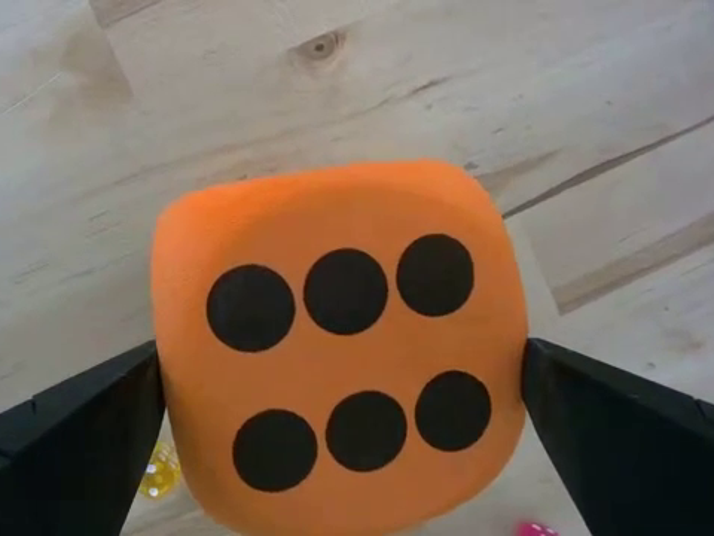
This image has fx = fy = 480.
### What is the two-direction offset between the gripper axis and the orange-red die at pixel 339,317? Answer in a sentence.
The gripper is lined up with the orange-red die at pixel 339,317 once it moves 3 mm to the left and 14 mm up.

